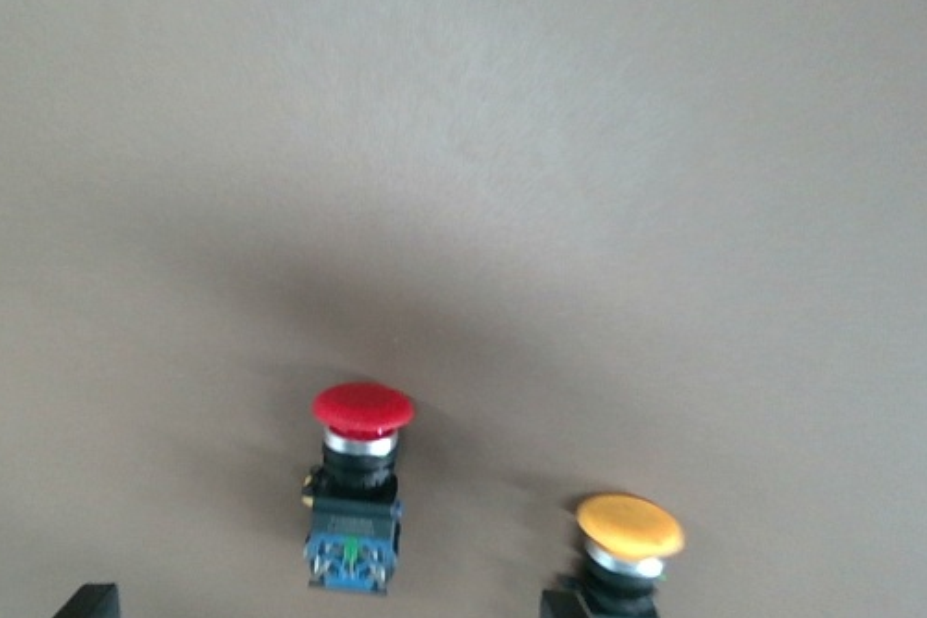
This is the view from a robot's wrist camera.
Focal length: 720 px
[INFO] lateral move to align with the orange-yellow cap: right: 104 mm
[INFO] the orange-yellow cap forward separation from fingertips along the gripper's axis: 105 mm
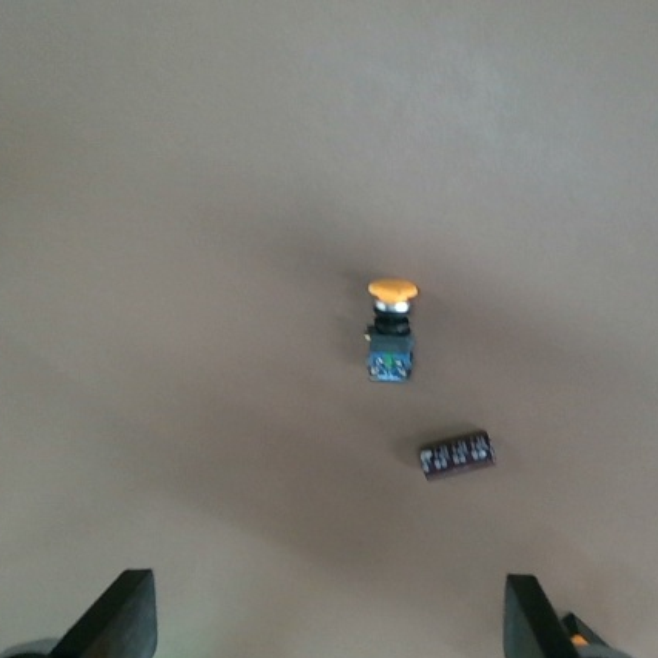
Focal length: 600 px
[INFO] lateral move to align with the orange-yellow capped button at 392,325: right: 27 mm
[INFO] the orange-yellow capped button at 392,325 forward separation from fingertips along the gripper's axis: 327 mm
